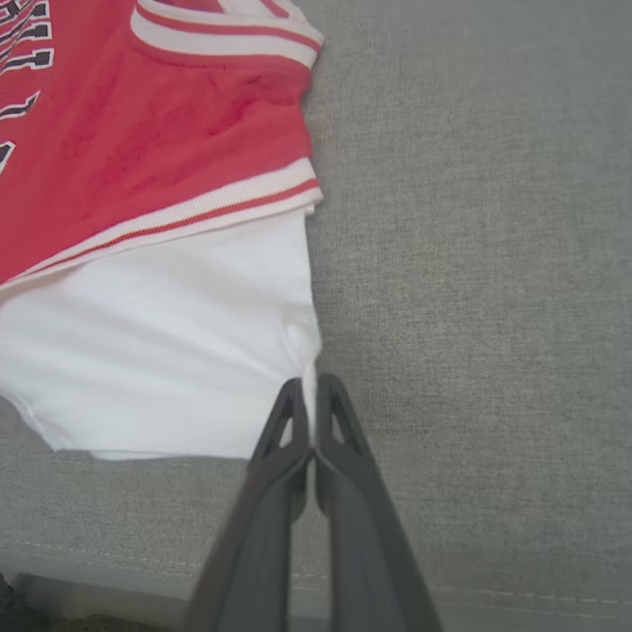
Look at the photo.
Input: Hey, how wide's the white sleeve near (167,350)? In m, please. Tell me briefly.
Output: Probably around 0.077 m.
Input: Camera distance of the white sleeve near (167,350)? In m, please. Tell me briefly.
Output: Around 0.149 m.
